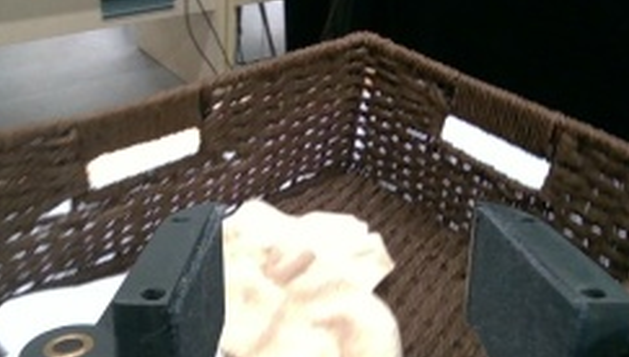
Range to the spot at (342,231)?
Approx. 0.389 m.

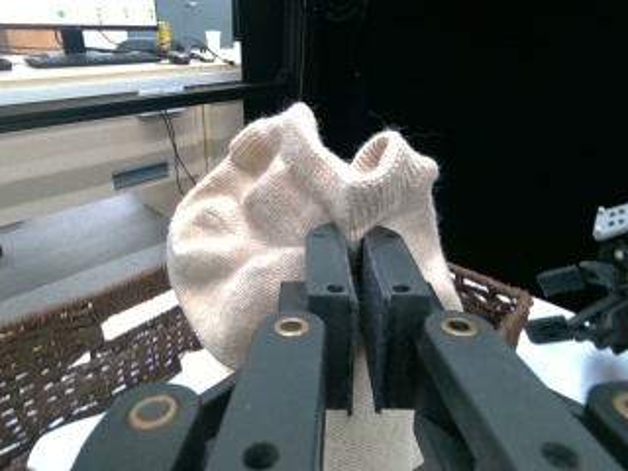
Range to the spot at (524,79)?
Approx. 1.153 m.

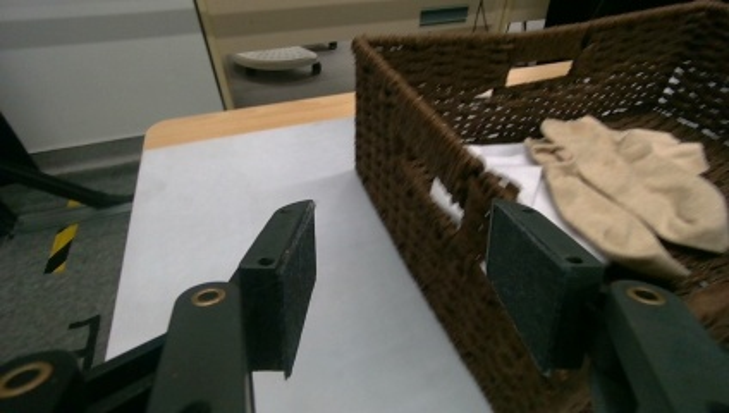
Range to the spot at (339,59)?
Approx. 2.081 m.

